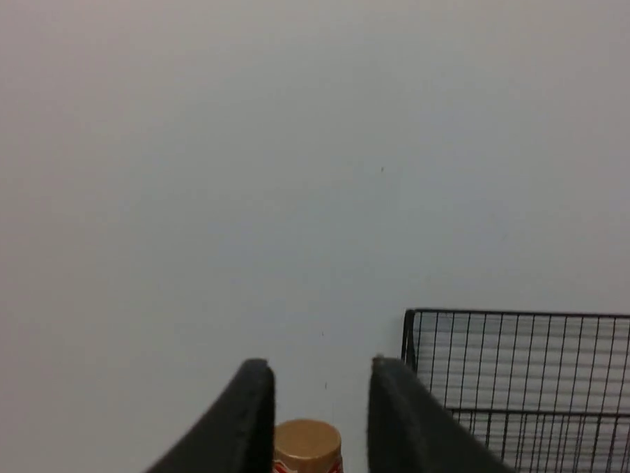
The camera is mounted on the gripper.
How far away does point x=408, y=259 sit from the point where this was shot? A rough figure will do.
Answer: Point x=408, y=259 sits about 51 cm away.
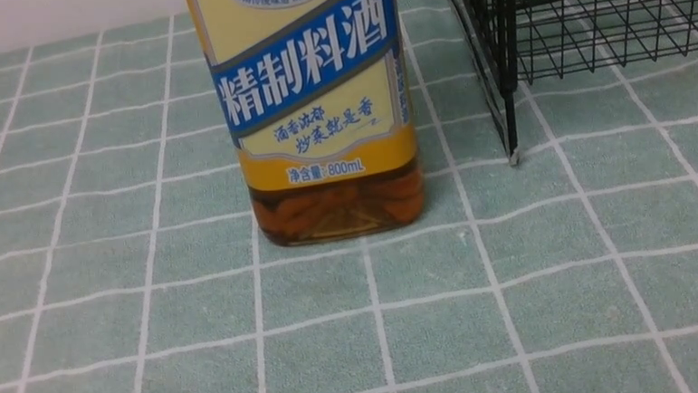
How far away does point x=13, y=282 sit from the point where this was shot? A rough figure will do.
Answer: Point x=13, y=282 sits about 37 cm away.
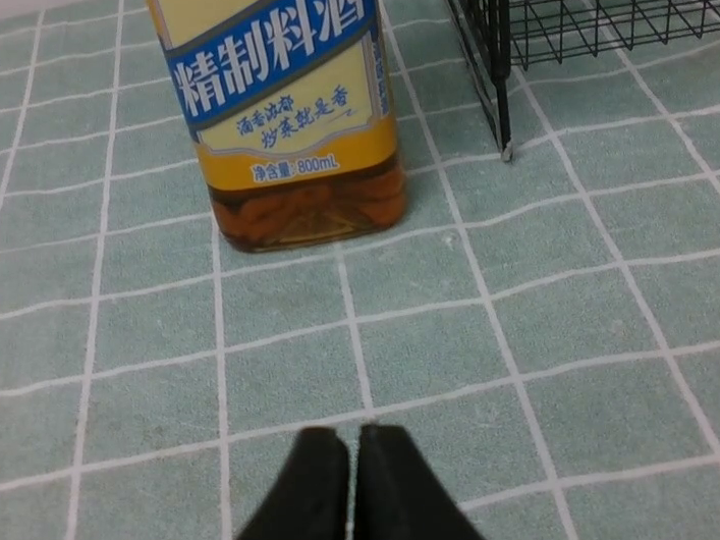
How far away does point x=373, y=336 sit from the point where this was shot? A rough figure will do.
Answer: Point x=373, y=336 sits about 32 cm away.
